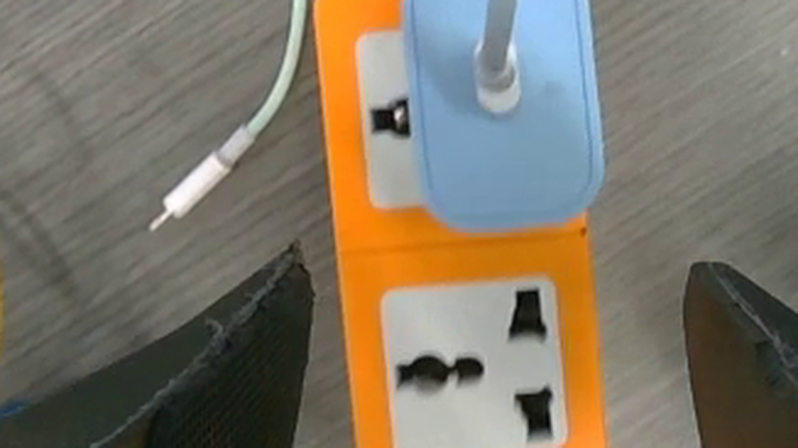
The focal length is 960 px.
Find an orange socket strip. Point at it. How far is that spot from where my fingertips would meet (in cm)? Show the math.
Where the fingertips would meet: pixel (507, 282), depth ≈ 14.9 cm
Orange socket strip: pixel (481, 441), depth ≈ 18.5 cm
Ahead = object depth − fingertip depth = 18.5 − 14.9 = 3.6 cm
Right of the fingertips ≈ -0.6 cm
Down from the fingertips ≈ 3.5 cm
Distance = √(ahead² + right² + down²) = √(3.6² + (-0.6)² + 3.5²) = 5.1 cm
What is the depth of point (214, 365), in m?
0.10
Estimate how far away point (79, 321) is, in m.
0.21
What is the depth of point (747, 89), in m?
0.21
